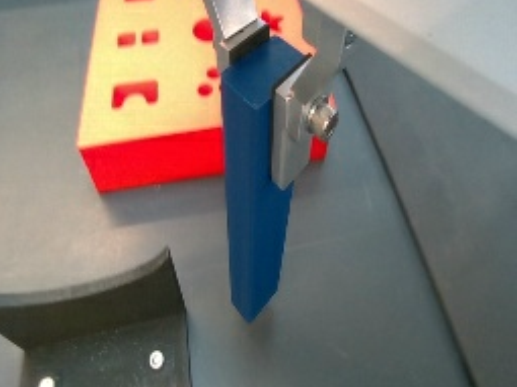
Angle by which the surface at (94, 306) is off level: 90 degrees
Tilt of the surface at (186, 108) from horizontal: 0 degrees
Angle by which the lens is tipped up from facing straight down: 37 degrees
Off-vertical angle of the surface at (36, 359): 89 degrees
